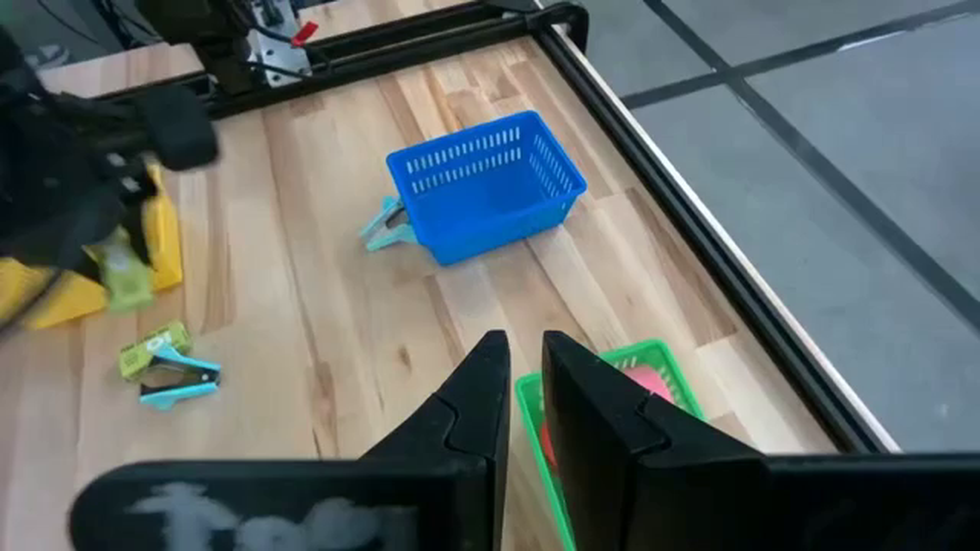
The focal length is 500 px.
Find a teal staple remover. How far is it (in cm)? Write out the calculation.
Location: (199, 374)
Opposite edges: (171, 407), (189, 359)
Apparent size = √((189 − 171)² + (407 − 359)²) = 51 px
Physical size ≈ 4.1 cm
Distance = focal length × physical size ÷ apparent size = 500 × 4.1 ÷ 51 = 40.2 cm
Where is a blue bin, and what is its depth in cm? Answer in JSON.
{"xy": [487, 181], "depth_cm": 51.4}
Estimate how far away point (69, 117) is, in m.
0.274
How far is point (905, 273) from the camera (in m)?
1.488
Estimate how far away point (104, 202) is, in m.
0.296
